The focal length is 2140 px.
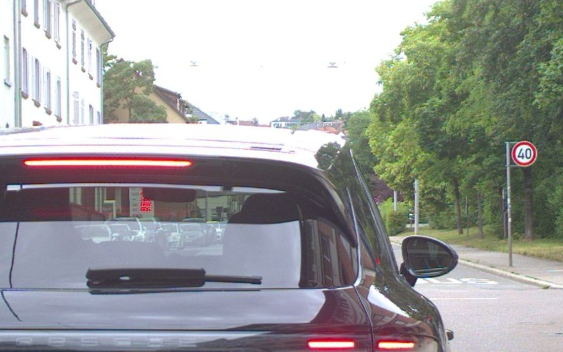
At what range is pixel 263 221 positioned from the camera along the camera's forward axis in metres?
5.42

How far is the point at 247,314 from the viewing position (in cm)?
538

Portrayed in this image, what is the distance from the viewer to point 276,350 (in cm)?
533

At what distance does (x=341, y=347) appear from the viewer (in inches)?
214

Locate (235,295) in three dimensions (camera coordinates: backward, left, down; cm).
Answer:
(-547, 12, 30)

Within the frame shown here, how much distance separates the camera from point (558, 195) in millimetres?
75942

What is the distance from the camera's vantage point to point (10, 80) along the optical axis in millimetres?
71690

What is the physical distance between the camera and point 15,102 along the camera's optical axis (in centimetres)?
7261

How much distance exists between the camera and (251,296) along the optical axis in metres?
5.47

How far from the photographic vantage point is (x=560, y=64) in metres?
51.9
